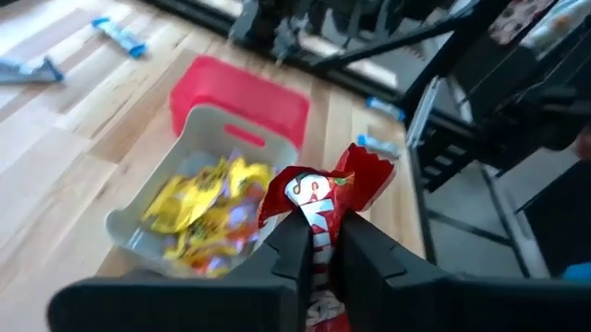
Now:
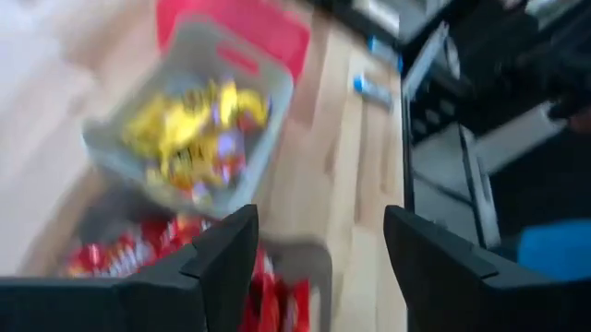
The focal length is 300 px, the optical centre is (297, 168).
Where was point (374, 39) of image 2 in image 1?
[373, 98]
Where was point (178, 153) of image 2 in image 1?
[193, 231]
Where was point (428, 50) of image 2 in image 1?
[425, 101]
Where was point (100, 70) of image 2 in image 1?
[123, 161]
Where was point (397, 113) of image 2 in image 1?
[405, 163]
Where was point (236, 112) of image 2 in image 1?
[246, 183]
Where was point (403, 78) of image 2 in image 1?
[406, 129]
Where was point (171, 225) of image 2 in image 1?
hidden
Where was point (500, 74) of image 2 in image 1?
[502, 112]
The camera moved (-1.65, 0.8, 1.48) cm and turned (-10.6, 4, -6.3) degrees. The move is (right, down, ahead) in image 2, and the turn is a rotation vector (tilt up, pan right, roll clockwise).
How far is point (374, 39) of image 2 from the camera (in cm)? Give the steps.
In image 1: (373, 98)
Lens distortion: small
Corrected for the turn = (373, 98) rotated by (10.6, -4, 6.3) degrees = (366, 46)
Disparity in x = 366 - 374 = -8 px, too small to triangulate
Depth ≈ 63.3 cm
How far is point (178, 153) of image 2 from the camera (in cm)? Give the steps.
In image 1: (193, 231)
Lens distortion: small
Corrected for the turn = (193, 231) rotated by (10.6, -4, 6.3) degrees = (168, 163)
Disparity in x = 168 - 178 = -10 px
Pixels from centre = 168 - 297 = -129 px
Depth = (focal length · move right - pixels from centre · move ahead) / disparity = (300 · (-1.65) - (-129) · 1.48) / (-10) = (-495 - (-190.92)) / (-10) = -304.08 / (-10) = 30.4 cm
